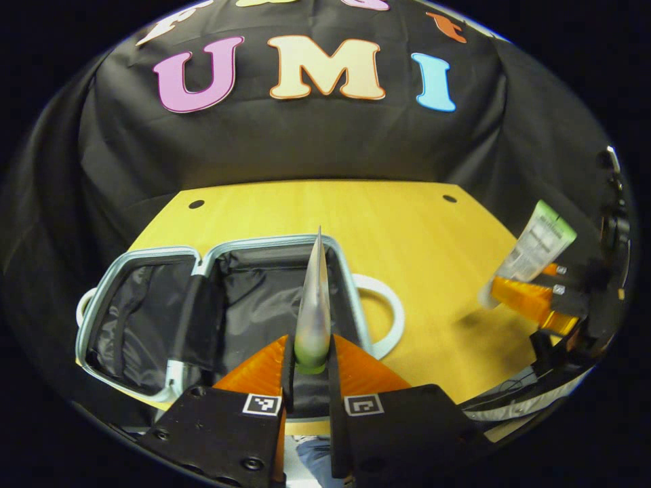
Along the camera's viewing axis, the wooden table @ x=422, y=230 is 48 centimetres out.
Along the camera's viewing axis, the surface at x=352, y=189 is 66 centimetres out.
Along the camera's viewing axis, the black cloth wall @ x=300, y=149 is 61 centimetres out.
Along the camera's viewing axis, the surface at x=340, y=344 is 12 centimetres out.
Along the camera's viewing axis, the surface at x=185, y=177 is 60 centimetres out.
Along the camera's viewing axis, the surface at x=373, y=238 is 45 centimetres out.
